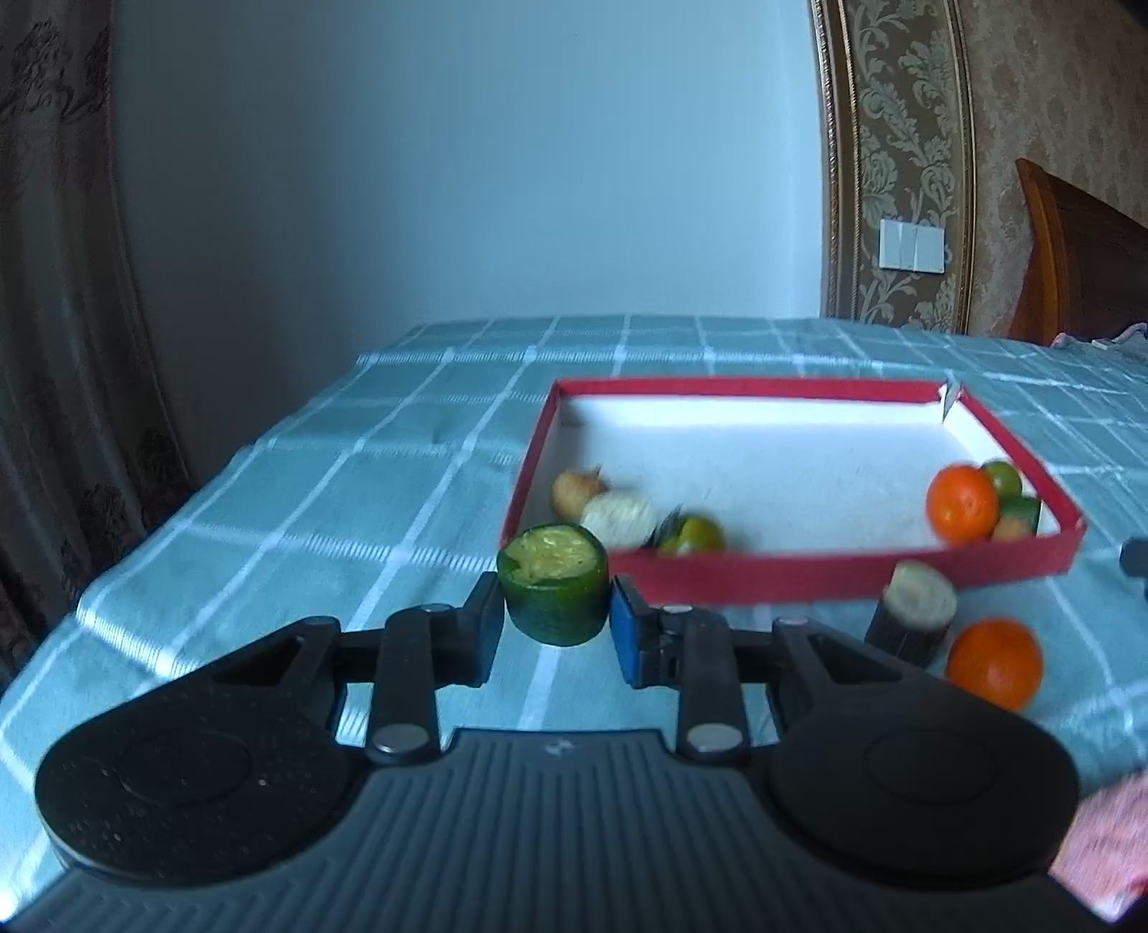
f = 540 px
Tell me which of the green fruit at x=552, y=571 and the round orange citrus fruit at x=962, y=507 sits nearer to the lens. The green fruit
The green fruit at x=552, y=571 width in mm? 27mm
